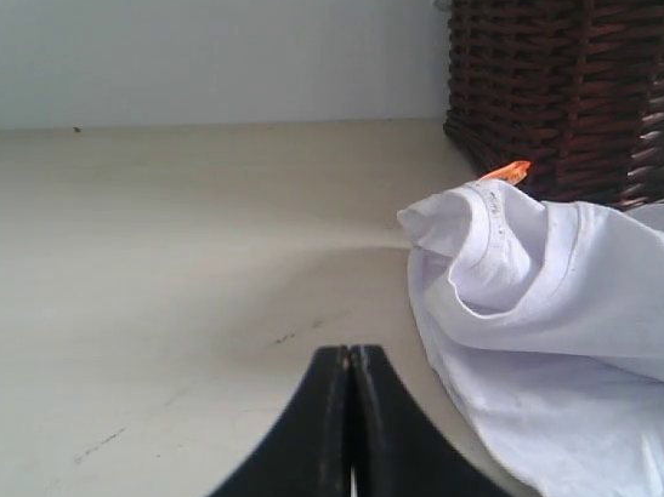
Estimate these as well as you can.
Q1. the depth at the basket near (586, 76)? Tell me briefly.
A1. Depth: 38.7 centimetres.

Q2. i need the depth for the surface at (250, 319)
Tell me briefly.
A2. The depth is 40.5 centimetres.

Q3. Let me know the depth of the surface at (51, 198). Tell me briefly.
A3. 54.3 centimetres from the camera.

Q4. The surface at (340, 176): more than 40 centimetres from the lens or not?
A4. yep

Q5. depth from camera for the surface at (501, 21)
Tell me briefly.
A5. Around 44.6 centimetres.

